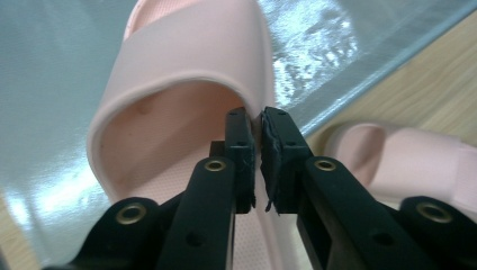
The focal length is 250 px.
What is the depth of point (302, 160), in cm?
8.4
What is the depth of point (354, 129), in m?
0.347
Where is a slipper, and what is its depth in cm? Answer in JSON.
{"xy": [406, 161], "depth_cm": 27.8}
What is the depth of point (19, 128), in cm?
35.1
